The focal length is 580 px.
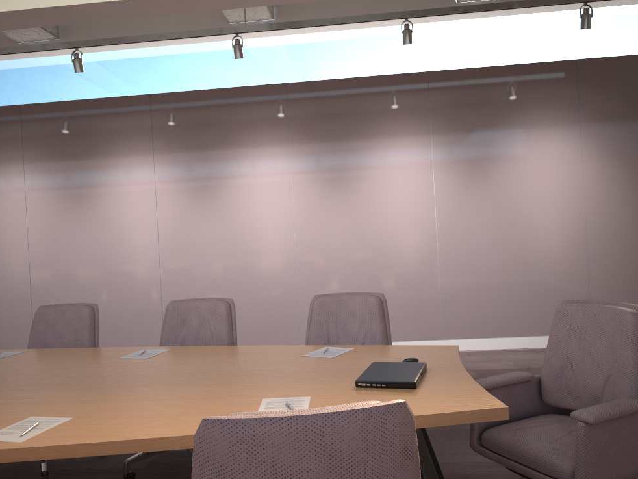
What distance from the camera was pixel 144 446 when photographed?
5.56 feet

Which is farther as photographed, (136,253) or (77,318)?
(136,253)

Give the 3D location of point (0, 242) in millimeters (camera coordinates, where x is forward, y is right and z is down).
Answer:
(6690, -3714, 38)

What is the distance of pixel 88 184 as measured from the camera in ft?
21.6

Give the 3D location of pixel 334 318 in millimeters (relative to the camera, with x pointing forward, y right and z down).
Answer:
(3547, 98, 488)

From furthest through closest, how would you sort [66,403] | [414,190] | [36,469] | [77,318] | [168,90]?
[168,90] > [414,190] > [77,318] > [36,469] > [66,403]

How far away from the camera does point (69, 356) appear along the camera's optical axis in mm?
3079

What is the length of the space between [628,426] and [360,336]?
62.5 inches

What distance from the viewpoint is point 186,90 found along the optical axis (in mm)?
6820

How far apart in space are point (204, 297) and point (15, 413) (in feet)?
14.6

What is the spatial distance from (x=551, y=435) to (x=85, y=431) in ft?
5.88

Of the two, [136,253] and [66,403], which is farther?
[136,253]

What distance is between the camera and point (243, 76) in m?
6.76

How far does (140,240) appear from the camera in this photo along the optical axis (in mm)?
6544

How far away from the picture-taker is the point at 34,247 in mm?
6655

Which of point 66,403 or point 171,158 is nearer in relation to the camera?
point 66,403

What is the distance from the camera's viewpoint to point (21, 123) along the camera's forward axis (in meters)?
6.65

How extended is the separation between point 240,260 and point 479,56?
3.54 meters

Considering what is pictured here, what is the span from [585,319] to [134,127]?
539cm

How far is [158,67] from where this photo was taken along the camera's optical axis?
22.5 feet

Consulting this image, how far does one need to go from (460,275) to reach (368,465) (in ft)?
17.1

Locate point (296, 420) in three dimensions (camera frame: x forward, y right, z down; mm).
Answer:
(1183, -46, 372)

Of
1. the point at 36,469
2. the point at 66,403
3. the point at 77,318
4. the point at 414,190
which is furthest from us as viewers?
the point at 414,190
